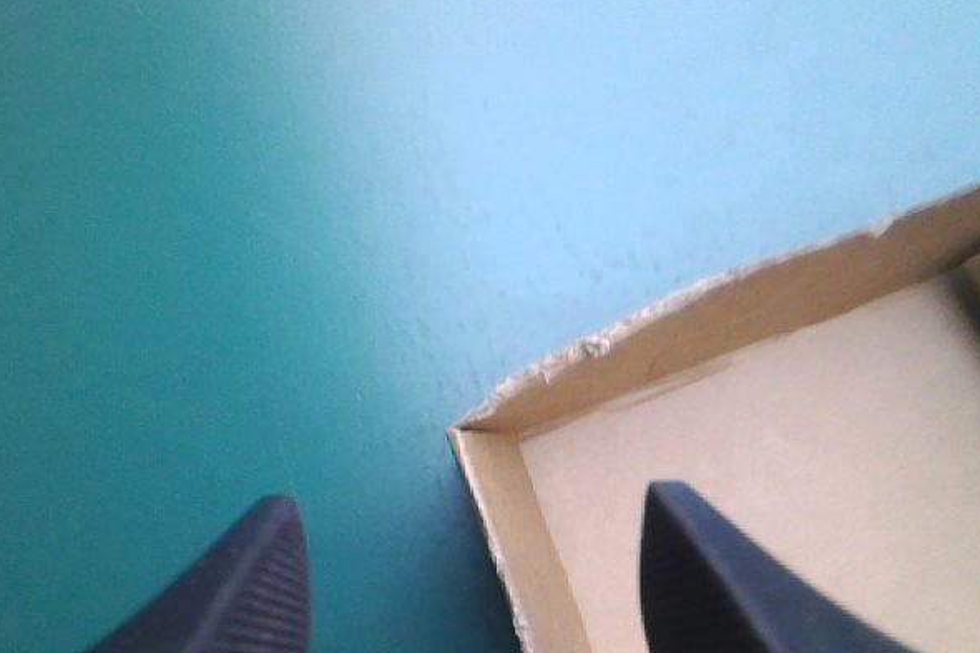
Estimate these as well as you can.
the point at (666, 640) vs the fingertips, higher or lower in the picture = lower
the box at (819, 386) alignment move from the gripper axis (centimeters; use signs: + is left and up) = (-14.8, -7.0)
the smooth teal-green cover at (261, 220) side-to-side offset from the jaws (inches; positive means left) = 3.7
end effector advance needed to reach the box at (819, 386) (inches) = 8.3
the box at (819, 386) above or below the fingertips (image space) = above
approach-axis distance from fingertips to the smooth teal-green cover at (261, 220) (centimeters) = 28.1
